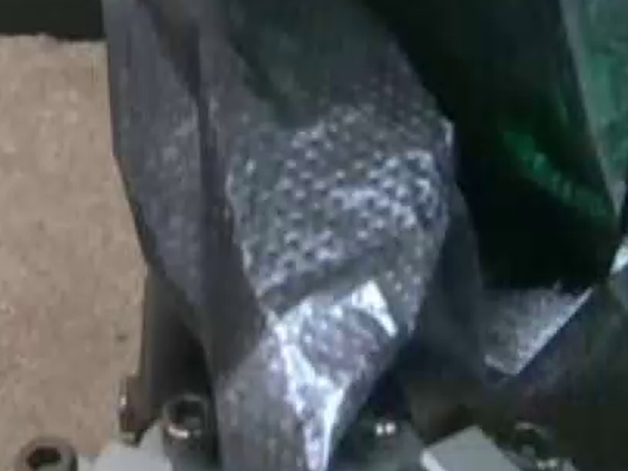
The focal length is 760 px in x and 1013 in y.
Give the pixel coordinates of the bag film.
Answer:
[309, 121]

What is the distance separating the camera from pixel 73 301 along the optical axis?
17.28 inches

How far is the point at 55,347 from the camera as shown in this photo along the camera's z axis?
0.420 m

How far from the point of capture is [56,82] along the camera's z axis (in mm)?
517

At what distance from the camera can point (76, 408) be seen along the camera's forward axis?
0.402 meters
